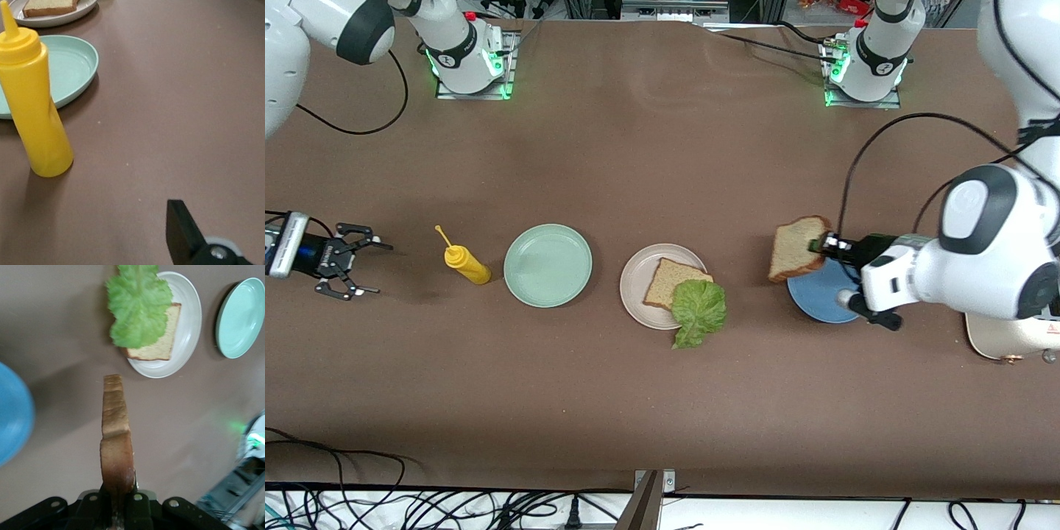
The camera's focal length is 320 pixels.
Does the yellow squeeze bottle located at (32, 105) lie closer than 0.09 meters to the tips of the claw? (yes/no)
No

Does the mint-green plate located at (75, 68) lie closer than 0.1 meters to the tips of the claw? (yes/no)
No

